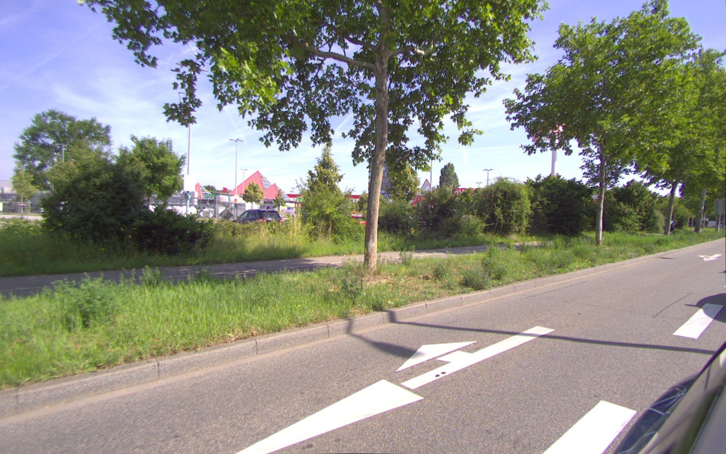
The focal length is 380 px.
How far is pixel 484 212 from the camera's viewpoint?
84.0 ft

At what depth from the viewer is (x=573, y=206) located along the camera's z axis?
102 feet

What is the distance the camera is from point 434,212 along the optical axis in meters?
21.6

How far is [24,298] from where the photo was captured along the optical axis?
19.7ft

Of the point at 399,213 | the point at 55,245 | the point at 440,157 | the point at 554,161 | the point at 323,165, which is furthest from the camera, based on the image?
the point at 554,161

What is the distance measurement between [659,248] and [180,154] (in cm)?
3342

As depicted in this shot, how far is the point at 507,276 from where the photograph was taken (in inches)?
342

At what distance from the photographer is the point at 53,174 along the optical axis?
11.2 meters

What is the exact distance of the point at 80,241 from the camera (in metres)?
11.0

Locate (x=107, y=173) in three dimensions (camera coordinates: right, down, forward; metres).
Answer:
(-7.89, -1.48, 11.83)

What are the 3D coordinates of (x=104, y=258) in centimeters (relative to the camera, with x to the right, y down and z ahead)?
(-722, 97, 1066)

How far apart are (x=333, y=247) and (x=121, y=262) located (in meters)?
7.27

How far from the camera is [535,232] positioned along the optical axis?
28154 mm

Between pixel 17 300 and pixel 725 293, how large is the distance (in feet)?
43.3

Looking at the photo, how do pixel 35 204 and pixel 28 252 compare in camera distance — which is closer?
pixel 28 252

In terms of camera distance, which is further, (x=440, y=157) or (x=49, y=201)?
(x=49, y=201)

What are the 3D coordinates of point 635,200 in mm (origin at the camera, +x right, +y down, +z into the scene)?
(34788, -2667, 47155)

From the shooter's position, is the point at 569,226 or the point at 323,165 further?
the point at 569,226

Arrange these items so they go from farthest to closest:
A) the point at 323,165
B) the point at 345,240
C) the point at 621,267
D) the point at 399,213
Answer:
the point at 323,165, the point at 399,213, the point at 345,240, the point at 621,267

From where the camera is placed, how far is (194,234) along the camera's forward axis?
1321cm

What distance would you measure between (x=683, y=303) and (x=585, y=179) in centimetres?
2804

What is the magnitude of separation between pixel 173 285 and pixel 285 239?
7.96m

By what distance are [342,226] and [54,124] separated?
91.7m
